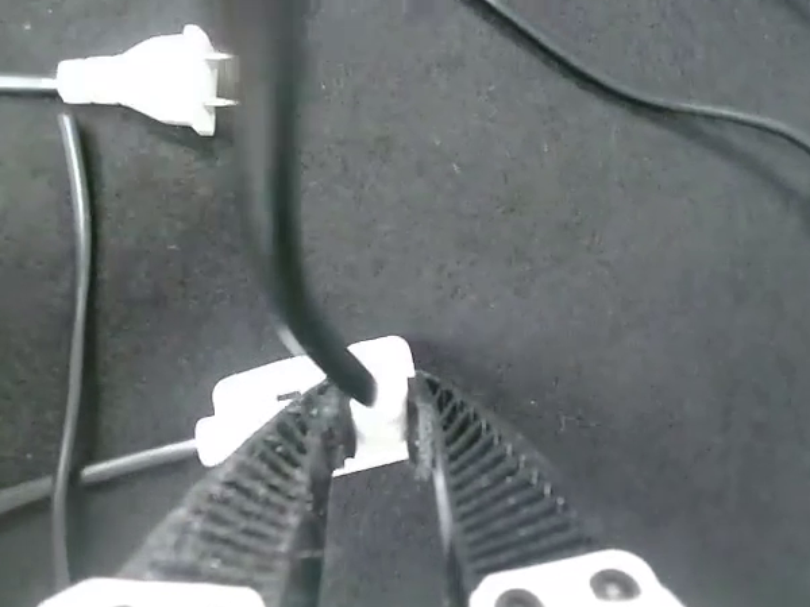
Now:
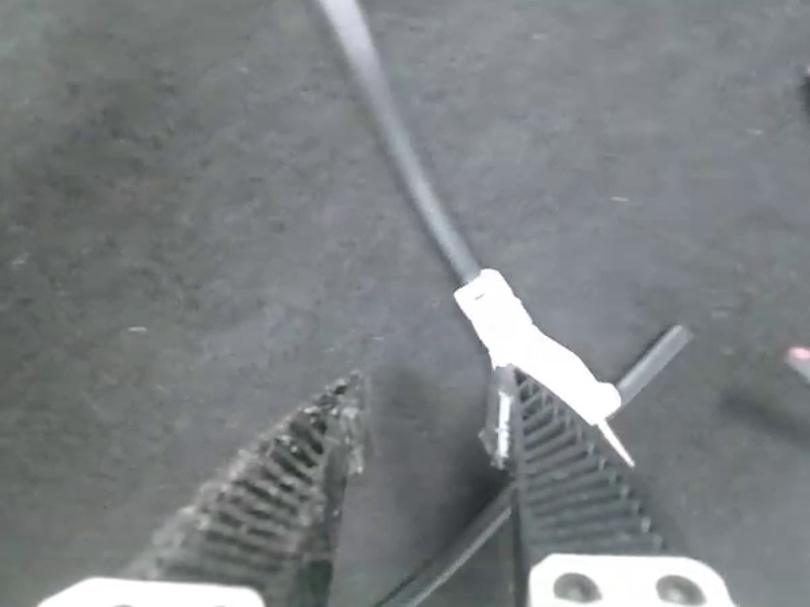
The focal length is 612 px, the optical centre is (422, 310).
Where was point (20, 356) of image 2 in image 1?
out of view
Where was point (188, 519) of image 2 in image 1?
on the gripper
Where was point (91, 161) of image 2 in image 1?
out of view
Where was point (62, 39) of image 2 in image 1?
out of view
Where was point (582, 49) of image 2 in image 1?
out of view
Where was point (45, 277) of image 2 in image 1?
out of view
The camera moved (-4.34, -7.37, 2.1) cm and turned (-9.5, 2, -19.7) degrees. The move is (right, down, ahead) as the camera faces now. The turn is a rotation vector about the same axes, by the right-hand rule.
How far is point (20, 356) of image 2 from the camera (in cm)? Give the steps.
Same point in image 1: out of view, so can't triangulate
Depth ≈ 12.8 cm
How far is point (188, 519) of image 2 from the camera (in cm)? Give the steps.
Same point in image 1: it moves with the camera, so can't triangulate
Depth ≈ 8.9 cm
